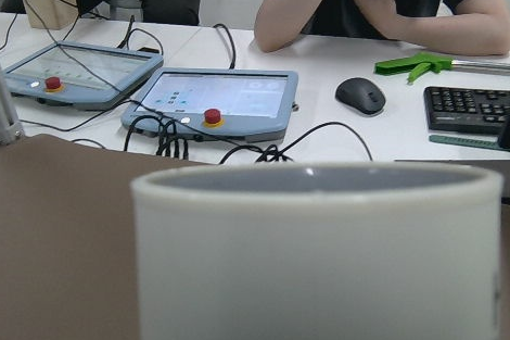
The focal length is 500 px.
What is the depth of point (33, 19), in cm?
132.7
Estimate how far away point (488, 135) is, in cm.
85.5
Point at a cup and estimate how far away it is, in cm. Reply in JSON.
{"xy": [328, 282], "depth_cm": 10.6}
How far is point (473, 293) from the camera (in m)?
0.125
